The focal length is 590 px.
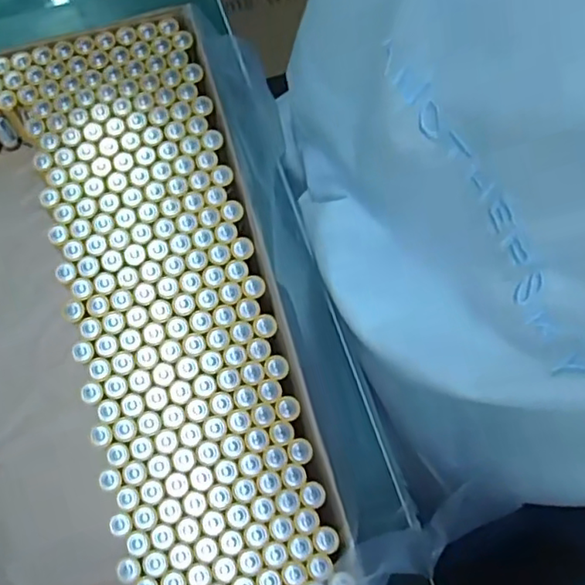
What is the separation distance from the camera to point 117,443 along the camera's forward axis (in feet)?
1.04

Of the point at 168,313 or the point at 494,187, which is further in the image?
the point at 168,313

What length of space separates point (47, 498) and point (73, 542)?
32mm

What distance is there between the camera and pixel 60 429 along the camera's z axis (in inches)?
14.29

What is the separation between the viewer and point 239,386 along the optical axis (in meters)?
0.33

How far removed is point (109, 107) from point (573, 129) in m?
0.27

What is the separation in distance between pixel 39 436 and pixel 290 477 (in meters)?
0.17

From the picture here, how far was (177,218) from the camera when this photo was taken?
0.36 meters

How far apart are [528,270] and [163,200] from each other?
0.673 ft

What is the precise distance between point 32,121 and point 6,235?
0.261 feet

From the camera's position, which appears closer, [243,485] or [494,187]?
[494,187]

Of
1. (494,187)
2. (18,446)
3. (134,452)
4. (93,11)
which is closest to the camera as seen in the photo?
(494,187)

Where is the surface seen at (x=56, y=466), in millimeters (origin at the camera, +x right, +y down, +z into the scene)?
(-153, 113, 358)

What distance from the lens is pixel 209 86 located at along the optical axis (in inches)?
15.05

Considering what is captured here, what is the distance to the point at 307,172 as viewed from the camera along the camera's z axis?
1.527ft

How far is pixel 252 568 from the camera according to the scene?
0.31 metres

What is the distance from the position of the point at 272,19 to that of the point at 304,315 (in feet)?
2.15

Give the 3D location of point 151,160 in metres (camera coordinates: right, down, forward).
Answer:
(-0.090, -0.081, 0.364)

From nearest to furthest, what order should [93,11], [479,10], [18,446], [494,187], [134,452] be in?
[479,10]
[494,187]
[134,452]
[18,446]
[93,11]

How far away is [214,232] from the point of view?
356 millimetres

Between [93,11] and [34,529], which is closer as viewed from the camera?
[34,529]

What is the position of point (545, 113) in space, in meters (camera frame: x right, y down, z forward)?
(0.086, -0.062, 0.226)

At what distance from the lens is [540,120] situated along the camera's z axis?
23.0cm
